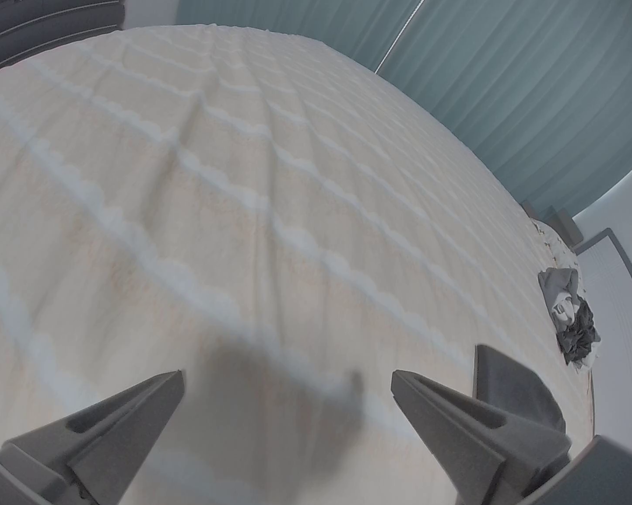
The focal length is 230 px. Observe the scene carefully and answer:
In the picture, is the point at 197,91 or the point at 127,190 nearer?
the point at 127,190

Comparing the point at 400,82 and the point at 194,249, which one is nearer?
the point at 194,249

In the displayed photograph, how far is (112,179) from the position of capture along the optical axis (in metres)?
0.109

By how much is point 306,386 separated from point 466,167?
0.784m

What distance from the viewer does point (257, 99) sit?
0.772 ft

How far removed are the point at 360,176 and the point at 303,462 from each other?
9.87 inches

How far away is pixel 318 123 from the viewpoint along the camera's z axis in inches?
10.71

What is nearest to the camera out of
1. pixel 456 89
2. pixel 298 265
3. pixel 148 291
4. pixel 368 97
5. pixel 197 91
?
pixel 148 291

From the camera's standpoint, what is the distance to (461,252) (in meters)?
0.281

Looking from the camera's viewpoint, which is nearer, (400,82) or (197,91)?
(197,91)

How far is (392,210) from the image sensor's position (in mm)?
241

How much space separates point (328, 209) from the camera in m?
0.189

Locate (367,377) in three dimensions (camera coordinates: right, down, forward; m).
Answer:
(0.033, 0.075, 0.127)

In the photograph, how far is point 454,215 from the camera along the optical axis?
331 millimetres

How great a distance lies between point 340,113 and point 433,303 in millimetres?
304

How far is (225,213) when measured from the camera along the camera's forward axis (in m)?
0.140

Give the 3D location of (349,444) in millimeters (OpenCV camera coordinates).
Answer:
(22, 104, 100)

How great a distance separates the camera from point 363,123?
13.80 inches

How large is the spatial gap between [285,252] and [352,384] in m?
0.091

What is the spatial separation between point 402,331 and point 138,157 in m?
0.230

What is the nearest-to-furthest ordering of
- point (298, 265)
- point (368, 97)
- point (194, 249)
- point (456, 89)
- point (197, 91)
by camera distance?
point (194, 249)
point (298, 265)
point (197, 91)
point (368, 97)
point (456, 89)

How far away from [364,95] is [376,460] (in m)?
0.634

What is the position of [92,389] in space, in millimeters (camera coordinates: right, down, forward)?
(-93, 58, 58)
